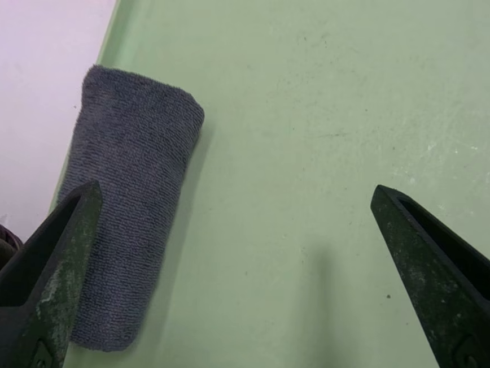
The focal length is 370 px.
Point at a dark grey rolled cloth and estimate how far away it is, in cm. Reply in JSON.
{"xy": [132, 187], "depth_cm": 15.9}
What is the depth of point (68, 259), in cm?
8.9
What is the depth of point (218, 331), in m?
0.18
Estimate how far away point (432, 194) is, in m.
0.16
